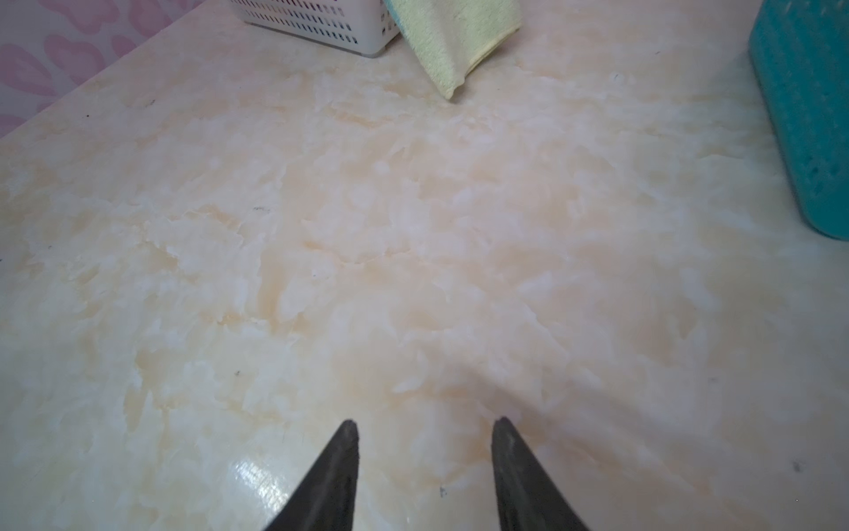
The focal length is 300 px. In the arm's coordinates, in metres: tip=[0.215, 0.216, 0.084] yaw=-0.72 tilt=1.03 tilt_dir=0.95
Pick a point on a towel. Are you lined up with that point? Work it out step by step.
Towel: at (452, 32)
Where the gripper would land if lowered vertically: (440, 446)
Error right in the image ~ 0.028 m
Error up in the image ~ 0.294 m
Image right, in the arm's axes = (cos(yaw), sin(yaw)) = (cos(-0.72), sin(-0.72)) = (0.752, -0.659)
Image up, in the arm's axes = (-sin(yaw), cos(yaw)) = (0.659, 0.752)
Move = error right * image right + error up * image up = 0.028 * (0.752, -0.659) + 0.294 * (0.659, 0.752) = (0.215, 0.203) m
New position = tip + move = (0.215, 0.216) + (0.215, 0.203) = (0.430, 0.419) m
Distance to move = sqrt(0.215**2 + 0.203**2) = 0.296 m
Lined up (within 0.02 m)? 0.296 >= 0.02, so no
